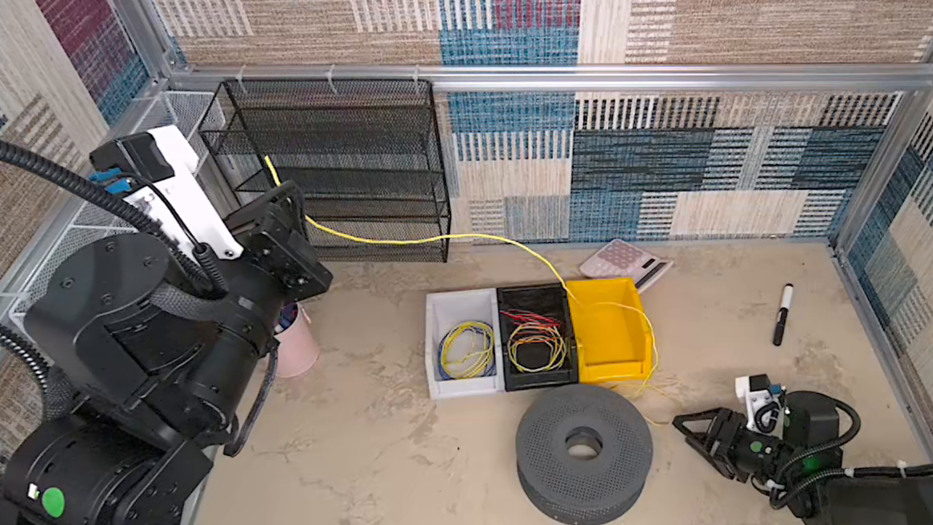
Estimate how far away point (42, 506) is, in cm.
31.1
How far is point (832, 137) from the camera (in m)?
1.102
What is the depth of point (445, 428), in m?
0.977
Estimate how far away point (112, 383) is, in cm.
30.2
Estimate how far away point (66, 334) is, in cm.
27.9
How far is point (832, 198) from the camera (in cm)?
121.3
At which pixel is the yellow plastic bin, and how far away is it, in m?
(605, 347), 1.067 m
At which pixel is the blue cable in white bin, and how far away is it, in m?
(467, 352), 1.010 m
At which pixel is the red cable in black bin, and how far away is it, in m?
(535, 320), 1.008 m
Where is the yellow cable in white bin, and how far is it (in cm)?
(468, 352), 101.0 cm
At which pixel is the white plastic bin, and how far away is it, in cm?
(463, 344), 105.7 cm
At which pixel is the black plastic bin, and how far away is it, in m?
(535, 322), 1.011 m
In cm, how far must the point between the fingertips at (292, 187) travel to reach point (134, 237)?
18.3
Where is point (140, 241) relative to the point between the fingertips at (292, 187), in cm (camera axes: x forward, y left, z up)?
-17.5, 1.1, -6.2
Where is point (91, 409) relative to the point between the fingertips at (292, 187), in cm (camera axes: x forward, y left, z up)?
-13.5, 6.5, -15.5
